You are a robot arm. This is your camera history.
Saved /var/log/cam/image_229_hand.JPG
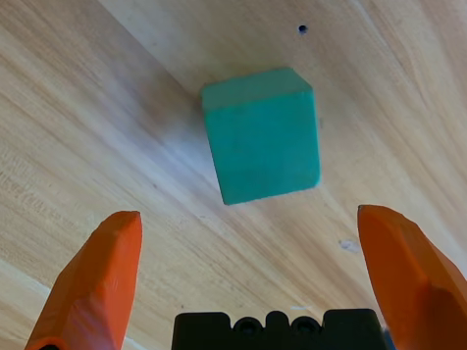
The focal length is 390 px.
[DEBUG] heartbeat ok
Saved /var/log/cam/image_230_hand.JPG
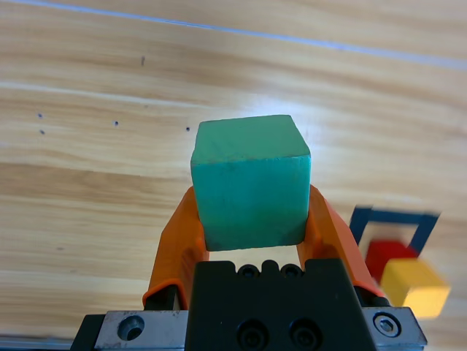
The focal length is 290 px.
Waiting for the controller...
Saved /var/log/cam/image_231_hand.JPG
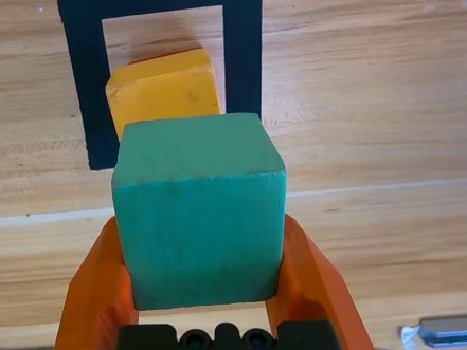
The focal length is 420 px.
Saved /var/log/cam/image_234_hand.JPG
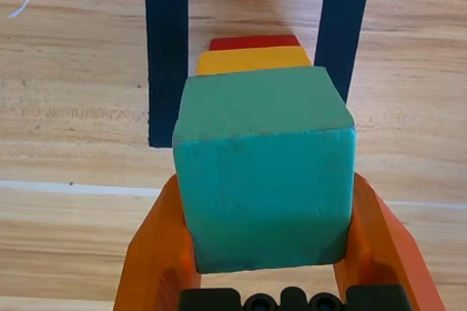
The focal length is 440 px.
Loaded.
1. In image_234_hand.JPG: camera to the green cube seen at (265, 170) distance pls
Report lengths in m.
Maybe 0.100 metres.
